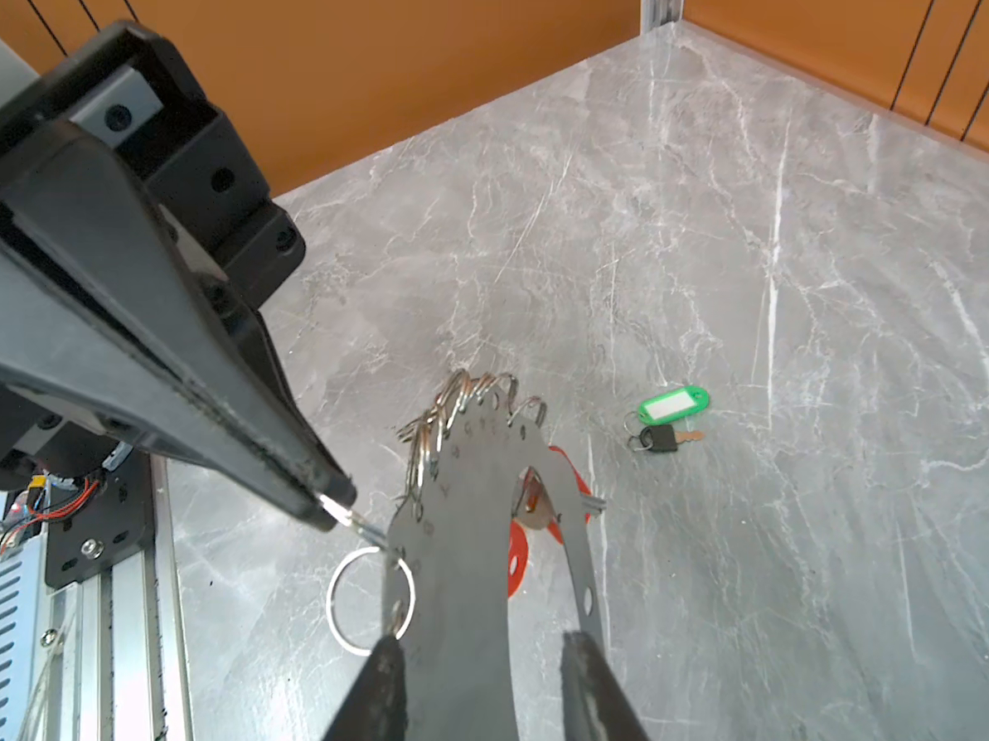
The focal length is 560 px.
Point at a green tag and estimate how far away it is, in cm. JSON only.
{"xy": [686, 401], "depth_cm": 37.8}
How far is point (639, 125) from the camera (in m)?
0.60
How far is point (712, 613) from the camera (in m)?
0.30
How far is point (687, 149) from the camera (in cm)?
56.1
